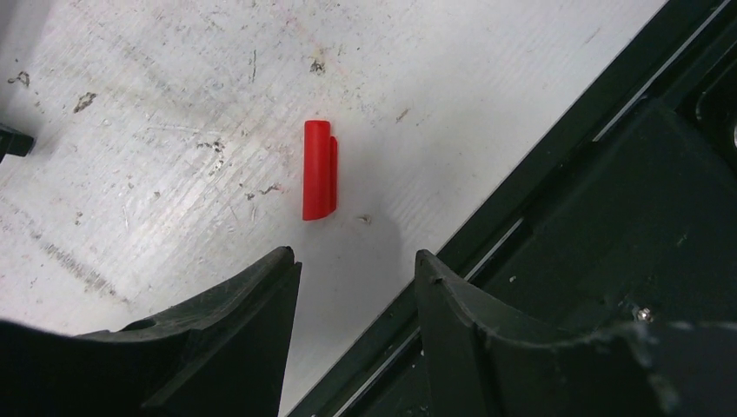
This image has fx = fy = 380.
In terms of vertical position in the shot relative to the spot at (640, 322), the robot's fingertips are further up.
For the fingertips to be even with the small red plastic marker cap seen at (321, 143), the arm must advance 0.043 metres.
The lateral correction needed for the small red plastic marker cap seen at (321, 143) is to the left.
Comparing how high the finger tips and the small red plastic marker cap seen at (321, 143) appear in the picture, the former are lower.
